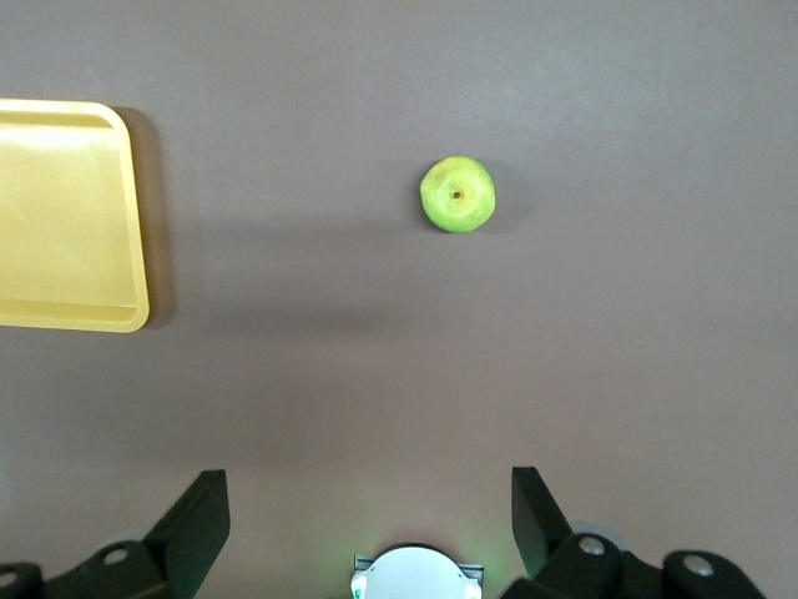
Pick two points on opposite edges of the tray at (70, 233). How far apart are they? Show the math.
Actual size ≈ 26.6 cm
Opposite edges: (74, 102), (74, 328)
Size in pixels = 328 - 102 = 226 px
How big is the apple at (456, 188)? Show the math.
Actual size ≈ 7.3 cm
Opposite edges: (450, 156), (465, 231)
Size in pixels = sqrt((465 - 450)^2 + (231 - 156)^2) = 76 px
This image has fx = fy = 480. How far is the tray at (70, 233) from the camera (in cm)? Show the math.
Distance = focal length * actual size / size in pixels = 480 * 26.6 / 226 = 56.5 cm
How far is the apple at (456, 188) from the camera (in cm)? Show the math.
Distance = focal length * actual size / size in pixels = 480 * 7.3 / 76 = 46.1 cm
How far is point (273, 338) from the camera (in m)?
0.604
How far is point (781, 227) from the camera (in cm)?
51.8
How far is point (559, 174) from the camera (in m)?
0.520
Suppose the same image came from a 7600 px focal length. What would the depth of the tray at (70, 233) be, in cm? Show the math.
Distance = focal length * actual size / size in pixels = 7600 * 26.6 / 226 = 894.5 cm
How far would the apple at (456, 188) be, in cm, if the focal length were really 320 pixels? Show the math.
Distance = focal length * actual size / size in pixels = 320 * 7.3 / 76 = 30.7 cm
